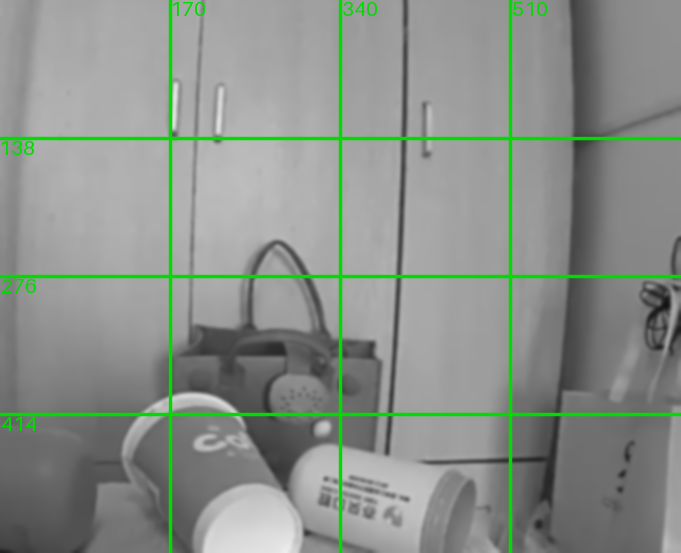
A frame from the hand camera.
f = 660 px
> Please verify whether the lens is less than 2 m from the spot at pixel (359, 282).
yes
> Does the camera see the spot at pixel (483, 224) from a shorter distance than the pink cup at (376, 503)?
no
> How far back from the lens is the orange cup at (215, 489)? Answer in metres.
0.339
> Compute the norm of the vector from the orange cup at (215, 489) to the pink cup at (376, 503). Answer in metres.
0.099
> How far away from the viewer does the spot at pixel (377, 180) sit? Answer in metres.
1.153
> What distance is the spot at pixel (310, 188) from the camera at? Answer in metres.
1.125
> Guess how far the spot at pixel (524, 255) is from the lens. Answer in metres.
1.227
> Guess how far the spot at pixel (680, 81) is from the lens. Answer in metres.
0.947
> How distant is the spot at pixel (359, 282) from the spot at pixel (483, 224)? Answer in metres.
0.258
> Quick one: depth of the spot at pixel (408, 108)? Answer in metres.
1.162
